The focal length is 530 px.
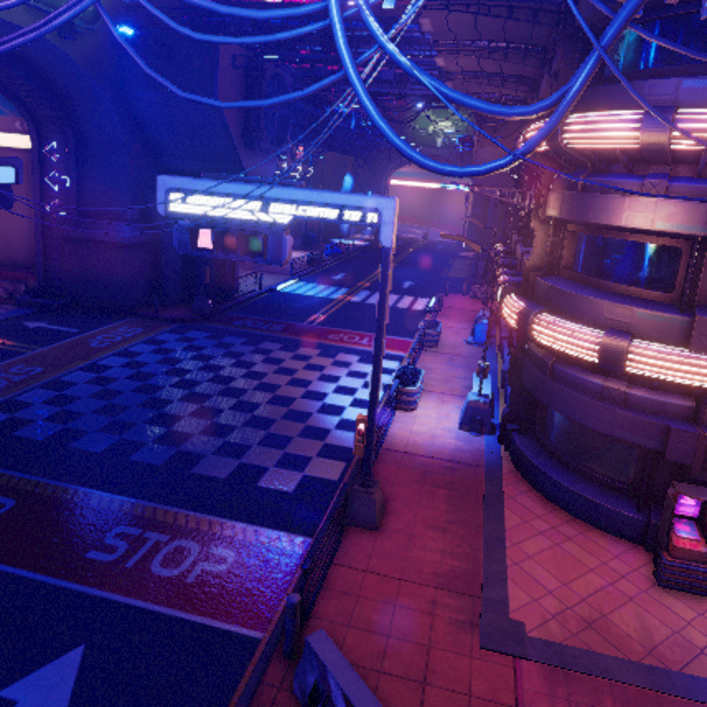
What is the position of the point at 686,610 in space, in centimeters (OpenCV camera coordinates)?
(645, 488, 1051)

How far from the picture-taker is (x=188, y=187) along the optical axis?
11180mm

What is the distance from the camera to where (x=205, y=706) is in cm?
847

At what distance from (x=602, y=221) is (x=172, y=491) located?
1191 cm

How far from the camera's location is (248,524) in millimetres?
12404

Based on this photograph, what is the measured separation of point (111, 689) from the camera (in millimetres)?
8632

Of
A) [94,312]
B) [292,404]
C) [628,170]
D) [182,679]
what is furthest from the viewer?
[94,312]

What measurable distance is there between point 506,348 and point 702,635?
584 inches

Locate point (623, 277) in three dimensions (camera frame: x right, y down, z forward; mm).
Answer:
(6304, -1806, 11871)

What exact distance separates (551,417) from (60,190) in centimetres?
2576

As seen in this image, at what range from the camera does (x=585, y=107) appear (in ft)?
37.7

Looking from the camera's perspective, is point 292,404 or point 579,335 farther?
point 292,404

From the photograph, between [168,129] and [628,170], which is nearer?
[628,170]

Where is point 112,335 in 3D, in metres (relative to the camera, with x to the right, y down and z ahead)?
(-10.71, -0.97, 24.15)

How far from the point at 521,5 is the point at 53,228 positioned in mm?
23977

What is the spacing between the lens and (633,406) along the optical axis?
12004mm

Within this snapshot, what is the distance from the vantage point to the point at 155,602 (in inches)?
402

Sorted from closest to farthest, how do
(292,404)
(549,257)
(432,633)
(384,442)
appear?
(432,633)
(549,257)
(384,442)
(292,404)

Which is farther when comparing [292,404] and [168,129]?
[168,129]

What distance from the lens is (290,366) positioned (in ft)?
72.4

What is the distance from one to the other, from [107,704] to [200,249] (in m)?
7.99

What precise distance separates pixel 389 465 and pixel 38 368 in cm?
1374

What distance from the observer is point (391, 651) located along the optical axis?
9280 mm
